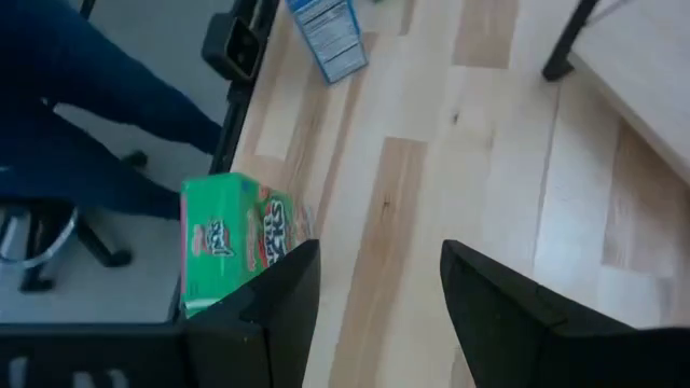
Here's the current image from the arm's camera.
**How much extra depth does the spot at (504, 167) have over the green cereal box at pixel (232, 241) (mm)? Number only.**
93

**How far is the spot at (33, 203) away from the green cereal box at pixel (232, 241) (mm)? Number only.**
1668

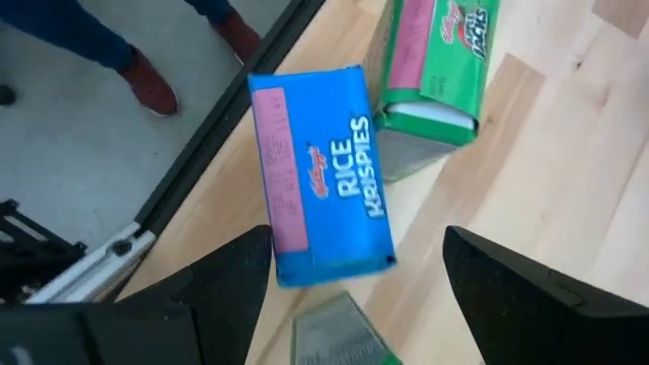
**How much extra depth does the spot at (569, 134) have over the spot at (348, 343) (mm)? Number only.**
118

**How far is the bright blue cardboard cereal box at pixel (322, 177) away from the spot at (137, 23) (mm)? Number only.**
1259

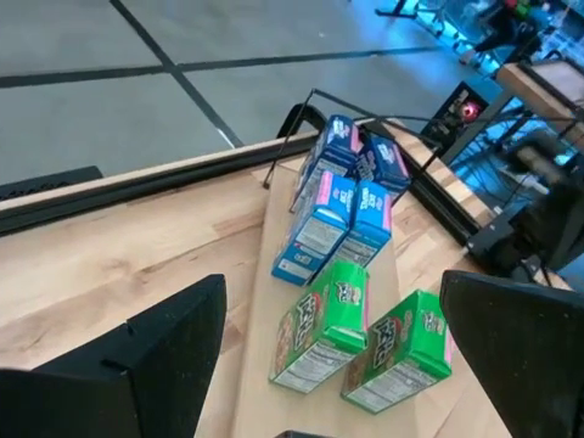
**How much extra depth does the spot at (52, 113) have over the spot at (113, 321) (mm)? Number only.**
1199

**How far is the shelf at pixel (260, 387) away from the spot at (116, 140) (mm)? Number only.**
1550

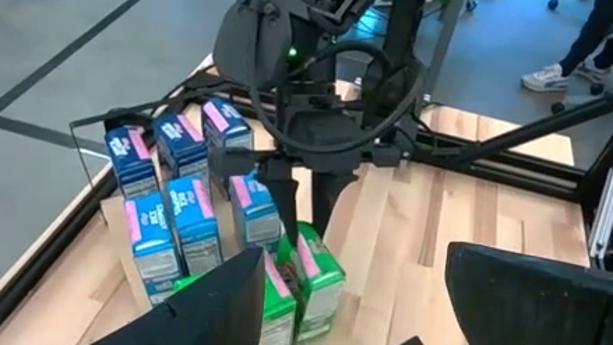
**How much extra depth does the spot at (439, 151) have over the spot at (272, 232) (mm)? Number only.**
327

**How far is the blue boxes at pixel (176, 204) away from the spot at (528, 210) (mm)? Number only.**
601

